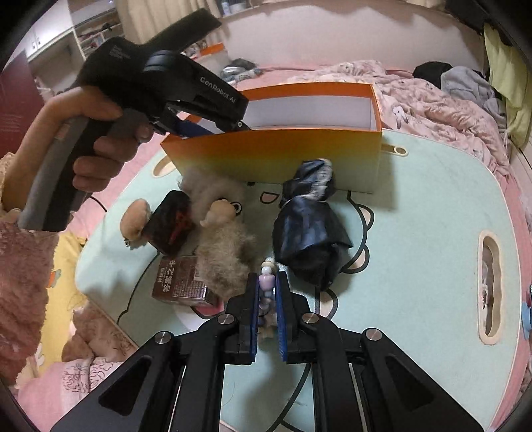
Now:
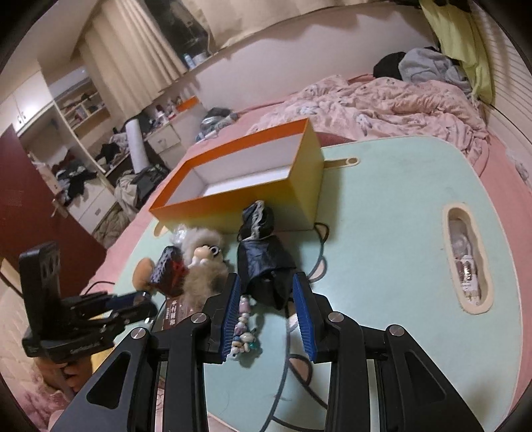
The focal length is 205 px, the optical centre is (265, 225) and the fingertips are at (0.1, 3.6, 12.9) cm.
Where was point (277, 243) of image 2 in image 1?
[332, 212]
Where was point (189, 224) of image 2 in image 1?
[206, 168]
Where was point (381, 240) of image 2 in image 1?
[427, 244]
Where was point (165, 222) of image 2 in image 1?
[176, 160]
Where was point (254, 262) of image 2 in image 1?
[310, 229]
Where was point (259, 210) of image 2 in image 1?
[328, 169]
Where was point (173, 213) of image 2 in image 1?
[190, 151]
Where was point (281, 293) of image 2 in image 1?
[331, 272]
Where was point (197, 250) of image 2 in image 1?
[215, 203]
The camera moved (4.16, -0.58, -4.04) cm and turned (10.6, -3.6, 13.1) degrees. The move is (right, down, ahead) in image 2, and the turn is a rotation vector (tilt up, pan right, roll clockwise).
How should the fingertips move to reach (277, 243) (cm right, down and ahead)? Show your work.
Same point in image 1: (332, 212)
Lens distortion: small
With the camera's turn undone = (332, 212) rotated by (-10.6, 3.6, -13.1) degrees = (346, 233)
Shift in x = 346 - 277 = 69 px
Pixels from centre = 346 - 265 = 81 px
Depth = (focal length * move right - pixels from centre * move ahead) / shift = (205 * 4.16 - 81 * (-4.04)) / 69 = (852.8 - (-327.24)) / 69 = 1180.04 / 69 = 17.1 cm
Right of the camera = (x - centre x) * depth / focal length = (277 - 265) * 17.1 / 205 = 1.0 cm
Down from the camera = (y - centre y) * depth / focal length = (243 - 225) * 17.1 / 205 = 1.5 cm
From the fingertips = (right, down, depth) - fingertips = (1.0, 1.5, 17.1) - (0.1, 3.6, 12.9) = (0.9, -2.1, 4.2) cm
Would closing now pinch that exact spot? no
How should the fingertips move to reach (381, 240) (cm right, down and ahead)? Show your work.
Same point in image 1: (427, 244)
Lens distortion: too large to triangulate
Estimated depth ~ 16.0 cm
Right of the camera ~ 10.2 cm
Down from the camera ~ 1.3 cm
From the fingertips = (right, down, depth) - fingertips = (10.2, 1.3, 16.0) - (0.1, 3.6, 12.9) = (10.1, -2.3, 3.1) cm
Would closing now pinch that exact spot? no
